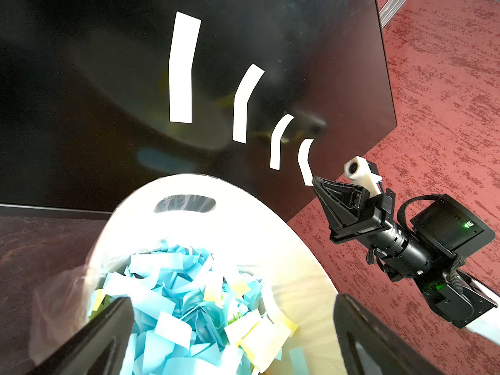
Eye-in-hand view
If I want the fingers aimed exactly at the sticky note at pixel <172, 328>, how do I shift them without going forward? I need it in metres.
0.055 metres to the left / 0.101 metres down

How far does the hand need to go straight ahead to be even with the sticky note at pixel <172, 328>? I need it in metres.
0.050 metres

